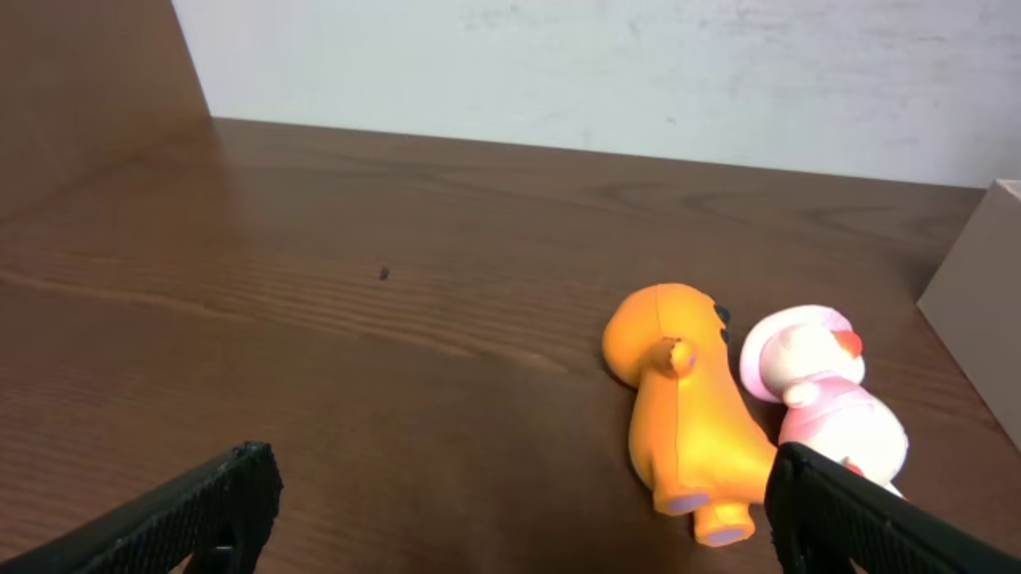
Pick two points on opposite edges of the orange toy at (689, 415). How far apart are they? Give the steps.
Real size ≈ 13.3 cm
Opposite edges: (644, 289), (734, 541)
Size in pixels = √((734 − 644)² + (541 − 289)²) = 268 px
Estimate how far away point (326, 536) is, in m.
0.24
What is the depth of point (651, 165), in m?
0.57
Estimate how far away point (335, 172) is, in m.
0.55
